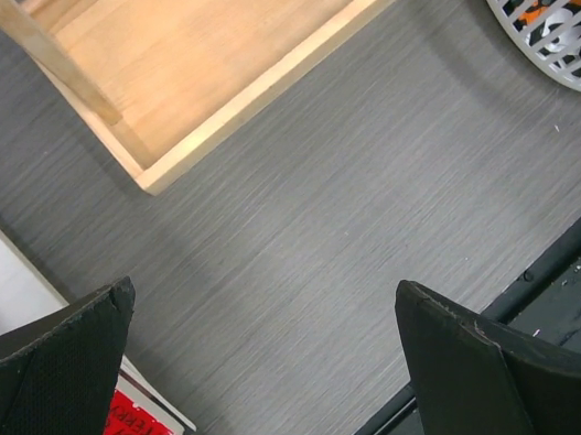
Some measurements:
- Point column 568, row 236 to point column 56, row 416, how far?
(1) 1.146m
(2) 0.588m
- (2) 0.588m
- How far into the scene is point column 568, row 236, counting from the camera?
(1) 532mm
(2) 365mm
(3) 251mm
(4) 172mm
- (1) 532mm
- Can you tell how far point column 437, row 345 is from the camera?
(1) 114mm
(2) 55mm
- (1) 114mm
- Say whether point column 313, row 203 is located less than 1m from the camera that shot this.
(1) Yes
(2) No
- (1) Yes
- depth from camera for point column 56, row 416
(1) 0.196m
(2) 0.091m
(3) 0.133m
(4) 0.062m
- (2) 0.091m
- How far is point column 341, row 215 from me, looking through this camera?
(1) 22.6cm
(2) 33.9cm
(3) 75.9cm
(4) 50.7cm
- (4) 50.7cm
